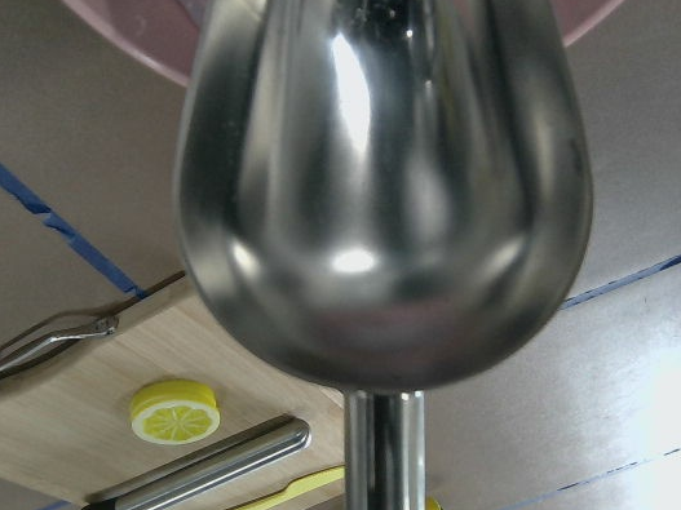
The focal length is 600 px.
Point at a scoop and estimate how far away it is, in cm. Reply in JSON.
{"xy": [383, 180], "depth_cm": 8.9}
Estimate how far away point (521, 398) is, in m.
0.557
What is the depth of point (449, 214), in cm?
9.1
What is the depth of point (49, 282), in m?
0.343
